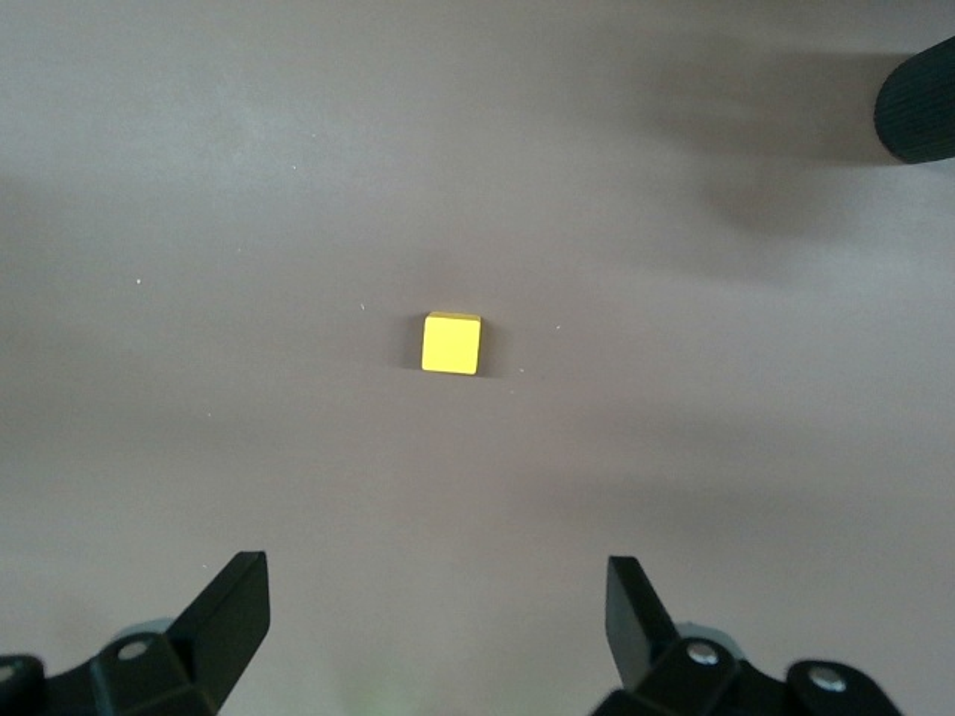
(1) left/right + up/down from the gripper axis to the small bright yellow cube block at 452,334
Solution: It's 11 mm to the left and 41 mm up in the gripper's frame.
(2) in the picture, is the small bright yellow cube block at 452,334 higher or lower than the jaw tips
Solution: In the picture, the small bright yellow cube block at 452,334 appears higher than the jaw tips.
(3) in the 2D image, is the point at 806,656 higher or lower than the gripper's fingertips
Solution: The point at 806,656 is lower in the 2D image.
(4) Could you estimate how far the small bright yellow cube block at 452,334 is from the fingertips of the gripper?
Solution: 366 mm in a straight line.
